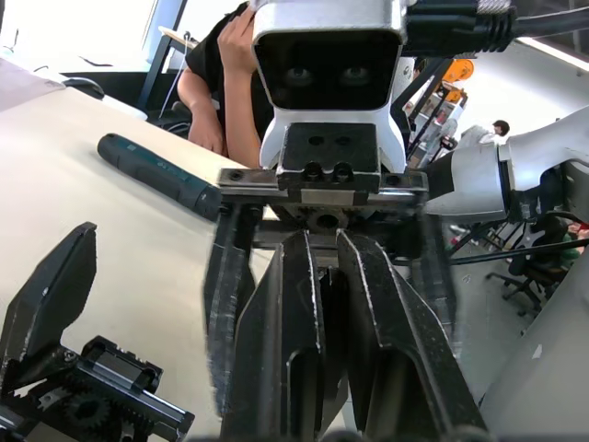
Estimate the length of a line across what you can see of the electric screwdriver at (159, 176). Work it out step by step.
Real size ≈ 3.8 cm
Endpoints: (153, 188), (168, 160)
Size in pixels = sqrt((168 - 153)^2 + (188 - 160)^2) = 32 px
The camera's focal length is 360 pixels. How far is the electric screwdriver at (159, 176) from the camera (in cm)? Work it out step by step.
Distance from the camera = focal length * real size / size in pixels = 360 * 3.8 / 32 = 42.8 cm
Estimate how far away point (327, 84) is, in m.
0.114
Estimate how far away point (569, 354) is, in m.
0.232
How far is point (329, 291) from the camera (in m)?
0.077
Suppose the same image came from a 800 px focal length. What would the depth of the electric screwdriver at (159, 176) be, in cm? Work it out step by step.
Distance from the camera = focal length * real size / size in pixels = 800 * 3.8 / 32 = 95.0 cm
